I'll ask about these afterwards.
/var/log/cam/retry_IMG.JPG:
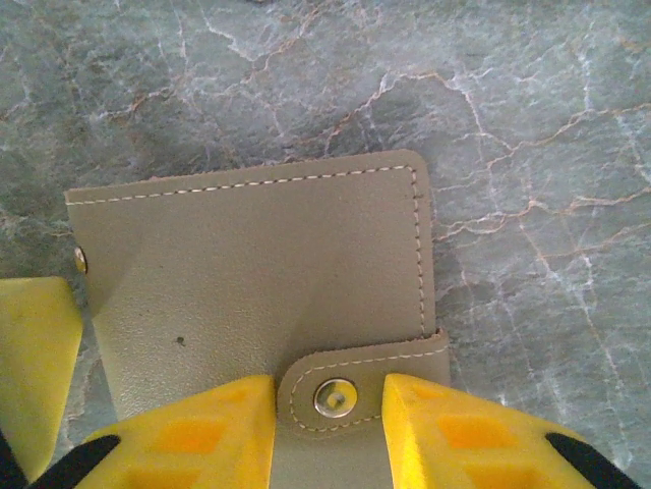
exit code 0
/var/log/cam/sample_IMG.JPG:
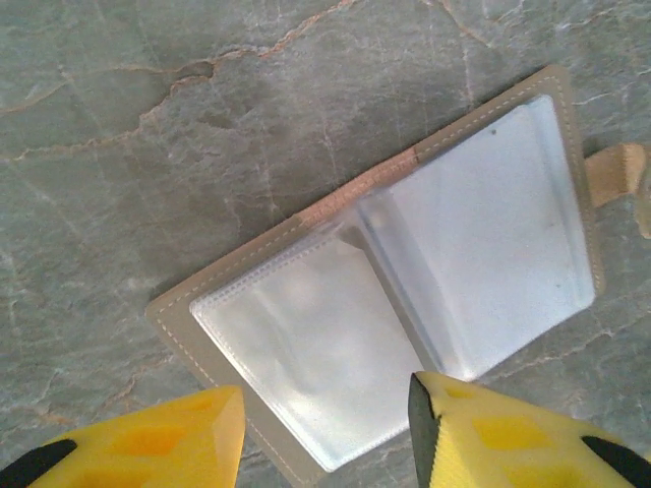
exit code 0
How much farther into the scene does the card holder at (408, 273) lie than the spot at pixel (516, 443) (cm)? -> 7.7 cm
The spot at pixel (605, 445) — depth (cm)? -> 6.0 cm
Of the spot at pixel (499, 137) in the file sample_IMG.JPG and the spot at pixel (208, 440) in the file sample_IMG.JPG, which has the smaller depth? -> the spot at pixel (208, 440) in the file sample_IMG.JPG
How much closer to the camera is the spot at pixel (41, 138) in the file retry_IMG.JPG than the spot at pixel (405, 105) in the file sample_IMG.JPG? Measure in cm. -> 2.9 cm
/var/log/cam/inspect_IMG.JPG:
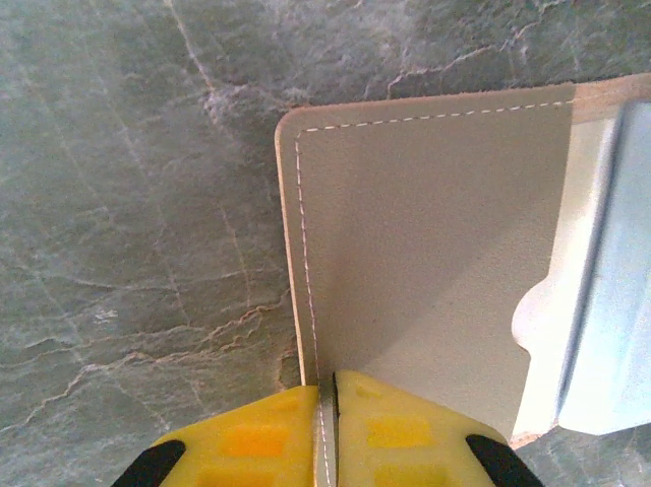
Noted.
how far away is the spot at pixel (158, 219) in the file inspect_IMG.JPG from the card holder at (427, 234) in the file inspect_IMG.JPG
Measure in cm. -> 5.7 cm
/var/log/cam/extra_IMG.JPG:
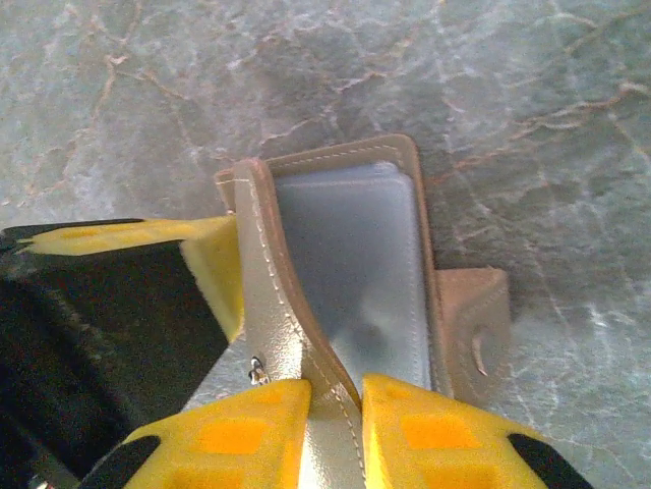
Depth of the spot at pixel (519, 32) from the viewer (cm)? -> 8.7 cm
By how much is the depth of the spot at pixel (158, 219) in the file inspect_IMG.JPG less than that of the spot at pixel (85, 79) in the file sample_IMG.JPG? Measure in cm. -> 2.7 cm
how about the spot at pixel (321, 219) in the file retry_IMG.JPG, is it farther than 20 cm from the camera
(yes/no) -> no
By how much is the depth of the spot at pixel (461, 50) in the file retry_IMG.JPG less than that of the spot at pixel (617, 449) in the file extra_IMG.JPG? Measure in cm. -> 2.1 cm
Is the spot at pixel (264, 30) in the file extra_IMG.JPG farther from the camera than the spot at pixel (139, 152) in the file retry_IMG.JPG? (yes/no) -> yes
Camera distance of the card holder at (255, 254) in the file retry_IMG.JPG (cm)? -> 8.5 cm
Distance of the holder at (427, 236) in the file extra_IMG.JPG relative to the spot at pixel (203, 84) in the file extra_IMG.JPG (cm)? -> 9.3 cm
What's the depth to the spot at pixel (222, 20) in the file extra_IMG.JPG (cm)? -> 12.5 cm
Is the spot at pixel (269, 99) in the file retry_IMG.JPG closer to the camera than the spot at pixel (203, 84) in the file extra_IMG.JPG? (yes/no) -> yes
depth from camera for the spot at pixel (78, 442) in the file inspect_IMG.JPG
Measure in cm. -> 9.1 cm
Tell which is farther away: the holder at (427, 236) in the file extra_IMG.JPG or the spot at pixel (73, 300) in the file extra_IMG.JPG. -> the holder at (427, 236) in the file extra_IMG.JPG
